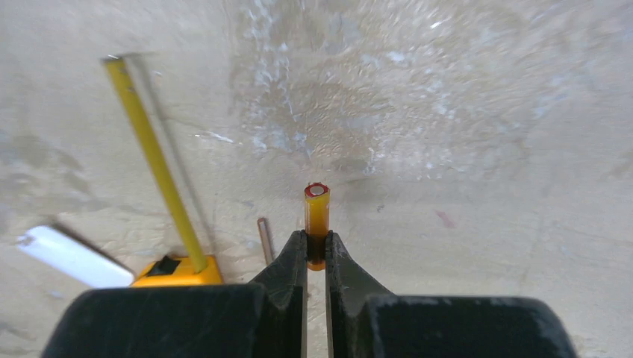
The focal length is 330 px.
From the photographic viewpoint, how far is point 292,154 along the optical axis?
15.9 cm

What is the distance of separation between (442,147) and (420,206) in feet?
0.11

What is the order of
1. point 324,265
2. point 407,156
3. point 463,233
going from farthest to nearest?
point 463,233 > point 407,156 > point 324,265

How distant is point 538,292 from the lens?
19.8 centimetres

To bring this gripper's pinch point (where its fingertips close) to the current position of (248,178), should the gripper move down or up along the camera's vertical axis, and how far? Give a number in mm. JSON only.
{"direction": "up", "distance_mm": 29}

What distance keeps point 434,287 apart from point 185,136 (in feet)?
0.54

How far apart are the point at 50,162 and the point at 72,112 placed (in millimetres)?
35

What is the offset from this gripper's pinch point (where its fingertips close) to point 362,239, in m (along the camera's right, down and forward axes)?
(0.024, 0.006, 0.034)

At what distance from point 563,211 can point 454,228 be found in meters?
0.06

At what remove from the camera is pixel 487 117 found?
148mm

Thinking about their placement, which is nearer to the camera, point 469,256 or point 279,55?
point 279,55

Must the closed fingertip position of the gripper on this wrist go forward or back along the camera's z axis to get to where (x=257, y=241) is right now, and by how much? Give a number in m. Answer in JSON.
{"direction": "forward", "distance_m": 0.037}

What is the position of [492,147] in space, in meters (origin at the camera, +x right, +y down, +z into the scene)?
(0.081, -0.017, 0.155)

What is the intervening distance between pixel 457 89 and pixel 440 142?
25mm

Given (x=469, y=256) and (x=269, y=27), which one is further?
(x=469, y=256)

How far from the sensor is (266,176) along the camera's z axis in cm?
16.6

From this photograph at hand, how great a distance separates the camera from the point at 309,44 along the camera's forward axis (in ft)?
0.45

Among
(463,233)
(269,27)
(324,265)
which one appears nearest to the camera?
(324,265)

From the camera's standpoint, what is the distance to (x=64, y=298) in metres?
0.21

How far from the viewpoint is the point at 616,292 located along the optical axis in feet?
0.64

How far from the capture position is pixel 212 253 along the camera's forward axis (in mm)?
191

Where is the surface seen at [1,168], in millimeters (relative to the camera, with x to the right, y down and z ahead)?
(-168, -8, 168)

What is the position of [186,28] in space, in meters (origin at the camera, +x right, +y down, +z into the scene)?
(-0.057, -0.065, 0.135)

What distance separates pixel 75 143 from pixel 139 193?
1.50 inches

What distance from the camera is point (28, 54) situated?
14.1 centimetres

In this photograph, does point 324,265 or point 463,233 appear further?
point 463,233

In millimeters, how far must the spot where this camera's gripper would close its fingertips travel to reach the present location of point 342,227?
34
